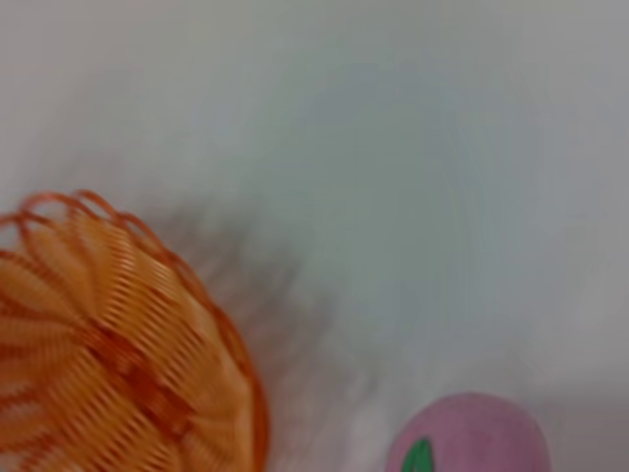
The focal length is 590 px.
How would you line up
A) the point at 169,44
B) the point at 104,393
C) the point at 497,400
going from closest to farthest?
the point at 497,400
the point at 104,393
the point at 169,44

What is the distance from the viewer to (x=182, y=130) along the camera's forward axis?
1.048 feet

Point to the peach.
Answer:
(472, 437)

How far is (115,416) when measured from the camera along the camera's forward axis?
281mm

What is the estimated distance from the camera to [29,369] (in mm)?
292

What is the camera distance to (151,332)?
0.285 metres

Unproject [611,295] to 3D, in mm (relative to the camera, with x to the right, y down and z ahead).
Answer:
(109, 22, 226)

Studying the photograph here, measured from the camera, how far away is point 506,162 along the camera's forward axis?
10.02 inches

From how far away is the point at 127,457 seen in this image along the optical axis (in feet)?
0.898

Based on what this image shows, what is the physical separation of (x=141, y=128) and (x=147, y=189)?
0.123 ft

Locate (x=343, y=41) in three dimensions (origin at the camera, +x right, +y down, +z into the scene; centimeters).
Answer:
(1.1, -9.8, 30.0)

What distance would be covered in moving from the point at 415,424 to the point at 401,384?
17 millimetres

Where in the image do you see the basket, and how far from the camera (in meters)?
(109, 344), 0.291 meters

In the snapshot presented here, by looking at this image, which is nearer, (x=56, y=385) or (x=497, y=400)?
(x=497, y=400)

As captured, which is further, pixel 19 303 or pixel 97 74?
pixel 97 74

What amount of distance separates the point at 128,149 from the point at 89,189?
0.031 meters

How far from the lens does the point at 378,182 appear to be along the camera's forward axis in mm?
272

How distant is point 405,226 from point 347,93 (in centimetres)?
7.5

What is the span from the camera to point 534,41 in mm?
265
